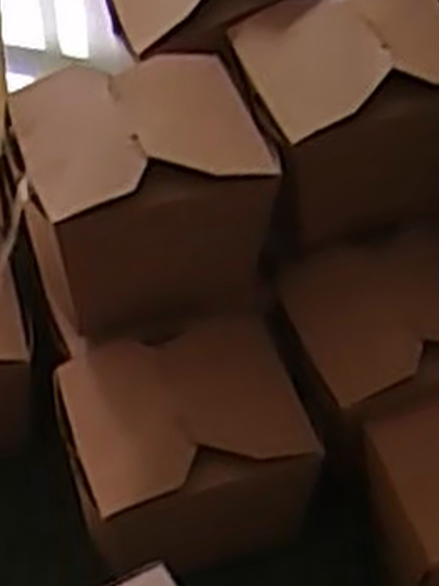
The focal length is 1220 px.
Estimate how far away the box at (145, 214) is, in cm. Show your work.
Endpoints: (149, 59), (149, 329)
Physical size ≈ 12.0 cm
Size in pixels = 329 − 59 = 270 px
Distance from the camera = focal length × physical size ÷ size in pixels = 1220 × 12.0 ÷ 270 = 54.2 cm
